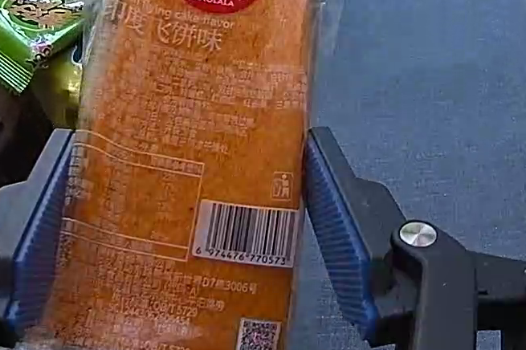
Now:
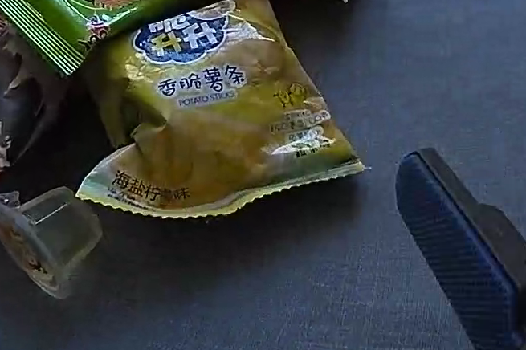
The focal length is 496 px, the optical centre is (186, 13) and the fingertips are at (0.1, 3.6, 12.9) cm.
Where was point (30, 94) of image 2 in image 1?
out of view
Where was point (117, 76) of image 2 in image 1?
[60, 89]
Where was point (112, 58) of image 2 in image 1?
[56, 73]
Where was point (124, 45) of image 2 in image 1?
[65, 60]
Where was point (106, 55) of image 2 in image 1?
[51, 72]
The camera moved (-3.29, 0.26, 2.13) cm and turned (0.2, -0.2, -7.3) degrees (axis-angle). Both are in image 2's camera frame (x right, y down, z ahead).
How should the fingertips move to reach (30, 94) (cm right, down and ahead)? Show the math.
Match in image 1: out of view, so can't triangulate
Depth: about 20.5 cm
Right of the camera: about -6.7 cm
Down from the camera: about 3.5 cm
From the fingertips = (right, down, depth) - fingertips = (-6.7, 3.5, 20.5) - (0.1, 3.6, 12.9) = (-6.8, -0.1, 7.6) cm
Would the fingertips close on that exact spot? no
